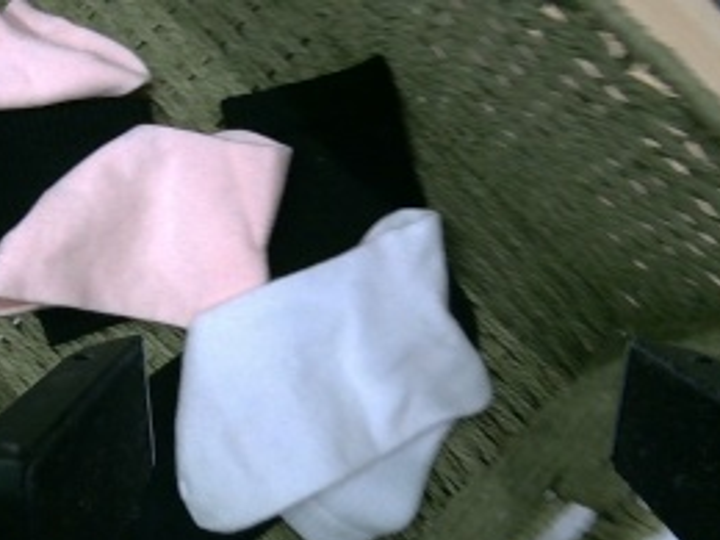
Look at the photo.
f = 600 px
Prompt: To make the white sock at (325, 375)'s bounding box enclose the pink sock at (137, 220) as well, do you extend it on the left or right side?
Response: left

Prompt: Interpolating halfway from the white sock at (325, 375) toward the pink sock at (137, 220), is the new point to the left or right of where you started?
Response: left

